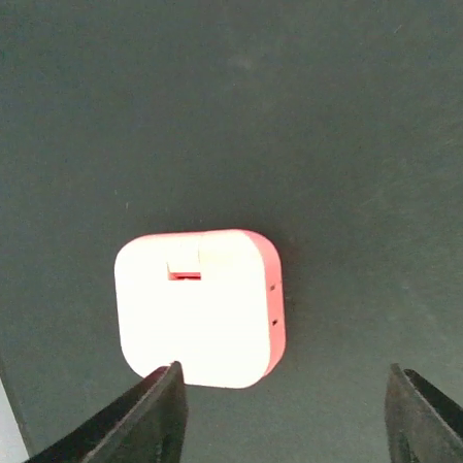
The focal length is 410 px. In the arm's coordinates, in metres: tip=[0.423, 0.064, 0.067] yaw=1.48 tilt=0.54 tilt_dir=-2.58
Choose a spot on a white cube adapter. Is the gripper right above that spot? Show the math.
White cube adapter: pixel (201, 304)
Going straight down, the gripper lands at: (338, 339)
Offset right in the picture: about -0.044 m
Offset up in the picture: about 0.013 m
Picture right, in the arm's axes = (cos(yaw), sin(yaw)) = (cos(1.48), sin(1.48)) = (0.091, 0.996)
Picture up, in the arm's axes = (-sin(yaw), cos(yaw)) = (-0.996, 0.091)
Move = offset right * picture right + offset up * picture up = -0.044 * (0.091, 0.996) + 0.013 * (-0.996, 0.091) = (-0.017, -0.043) m
Target = tip + move = (0.423, 0.064) + (-0.017, -0.043) = (0.406, 0.021) m
Length of the move = sqrt((-0.017)^2 + (-0.043)^2) = 0.046 m
Lined up (within 0.02 m)? 0.046 >= 0.02, so no
